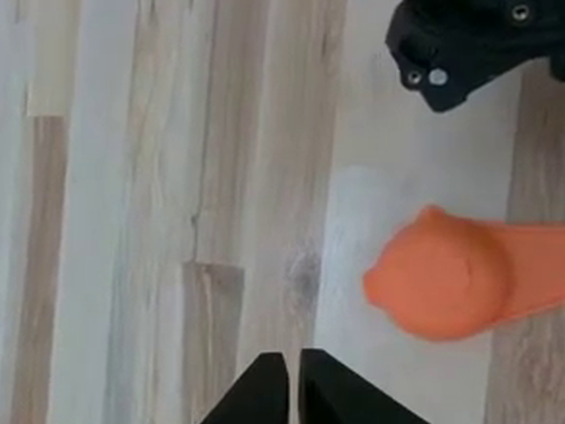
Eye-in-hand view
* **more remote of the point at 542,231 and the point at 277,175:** the point at 277,175
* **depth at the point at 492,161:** 31.0 centimetres
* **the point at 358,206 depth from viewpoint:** 33.0 centimetres
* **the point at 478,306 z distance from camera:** 28.7 centimetres
